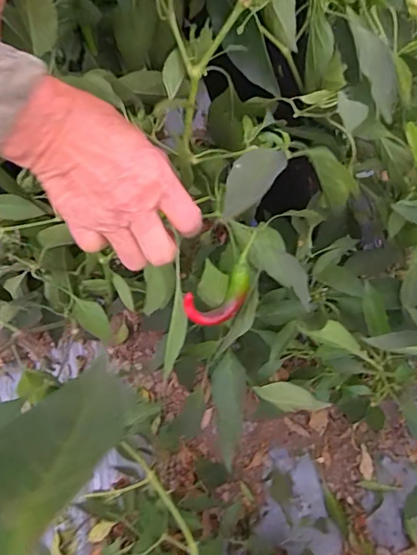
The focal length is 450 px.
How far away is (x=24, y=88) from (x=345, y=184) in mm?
263

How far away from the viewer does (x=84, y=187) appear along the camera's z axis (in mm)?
286

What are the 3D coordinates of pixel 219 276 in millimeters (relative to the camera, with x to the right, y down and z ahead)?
(9, -1, 354)

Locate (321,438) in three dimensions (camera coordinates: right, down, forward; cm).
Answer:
(17.6, 25.1, 69.3)

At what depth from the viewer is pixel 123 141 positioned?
11.12 inches

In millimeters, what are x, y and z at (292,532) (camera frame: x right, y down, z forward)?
(120, 364, 637)

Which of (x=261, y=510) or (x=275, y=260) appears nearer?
(x=275, y=260)

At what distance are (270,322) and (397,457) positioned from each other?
432 mm

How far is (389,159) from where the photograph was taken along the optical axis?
1.349 feet

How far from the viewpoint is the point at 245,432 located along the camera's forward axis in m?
0.716

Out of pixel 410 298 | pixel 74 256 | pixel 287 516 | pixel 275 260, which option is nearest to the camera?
pixel 410 298

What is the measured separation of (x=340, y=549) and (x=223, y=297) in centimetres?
48.5

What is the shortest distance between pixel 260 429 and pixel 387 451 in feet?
0.638

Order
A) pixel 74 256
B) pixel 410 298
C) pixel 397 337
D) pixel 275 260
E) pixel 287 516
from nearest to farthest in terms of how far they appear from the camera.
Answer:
pixel 397 337, pixel 410 298, pixel 275 260, pixel 74 256, pixel 287 516

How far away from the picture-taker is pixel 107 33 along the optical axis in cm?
43.5

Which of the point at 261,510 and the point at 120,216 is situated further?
the point at 261,510

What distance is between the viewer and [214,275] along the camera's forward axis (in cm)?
35.2

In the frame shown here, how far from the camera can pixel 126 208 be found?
290mm

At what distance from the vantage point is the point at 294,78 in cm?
40.0

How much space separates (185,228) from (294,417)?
0.502 m

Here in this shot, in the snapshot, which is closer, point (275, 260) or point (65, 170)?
point (65, 170)

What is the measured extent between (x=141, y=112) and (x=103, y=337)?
26.0 cm

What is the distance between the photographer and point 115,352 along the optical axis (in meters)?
0.760
